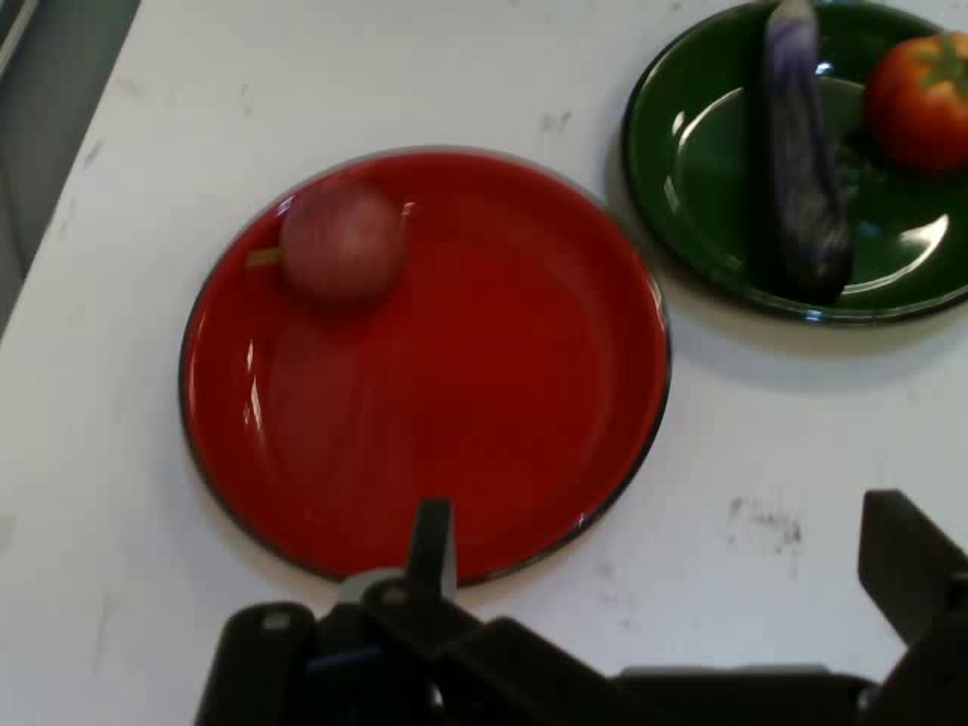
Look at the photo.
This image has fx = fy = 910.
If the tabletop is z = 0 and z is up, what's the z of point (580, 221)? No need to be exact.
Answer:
~1 inch
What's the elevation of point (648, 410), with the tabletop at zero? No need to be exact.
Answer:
~1 inch
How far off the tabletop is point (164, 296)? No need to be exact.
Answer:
~0 inches
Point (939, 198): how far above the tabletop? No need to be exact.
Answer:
~0 inches
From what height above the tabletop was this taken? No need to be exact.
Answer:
~17 inches
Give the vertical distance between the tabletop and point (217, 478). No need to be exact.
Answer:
~1 inch
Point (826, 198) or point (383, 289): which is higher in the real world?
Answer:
point (826, 198)
